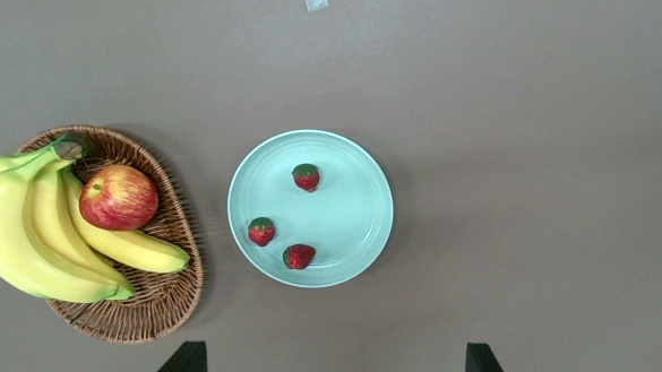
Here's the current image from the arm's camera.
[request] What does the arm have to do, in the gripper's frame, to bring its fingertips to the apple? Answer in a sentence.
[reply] 10.0 inches left, 0.9 inches up and 12.0 inches forward to get there.
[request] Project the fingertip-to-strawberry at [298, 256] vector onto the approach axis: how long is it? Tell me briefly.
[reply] 14.3 inches along the approach axis.
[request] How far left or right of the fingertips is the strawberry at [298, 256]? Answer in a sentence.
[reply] That's 2.8 inches left.
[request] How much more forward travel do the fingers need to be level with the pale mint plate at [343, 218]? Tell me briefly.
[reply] Roughly 15.2 inches ahead of the tips.
